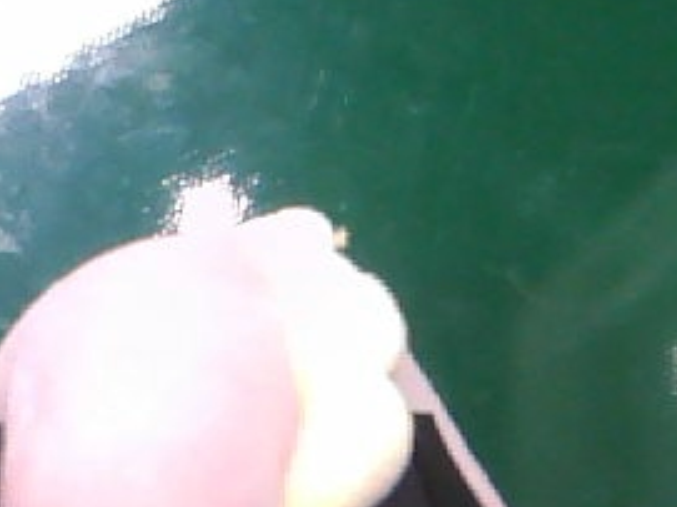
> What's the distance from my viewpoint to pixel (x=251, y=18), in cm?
18.6
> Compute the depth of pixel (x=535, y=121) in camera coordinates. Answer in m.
0.189
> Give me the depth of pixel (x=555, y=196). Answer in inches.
7.3
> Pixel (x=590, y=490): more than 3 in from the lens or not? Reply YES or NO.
YES
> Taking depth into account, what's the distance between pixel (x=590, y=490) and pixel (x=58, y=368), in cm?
8.7
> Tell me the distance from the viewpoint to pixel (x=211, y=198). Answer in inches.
6.9
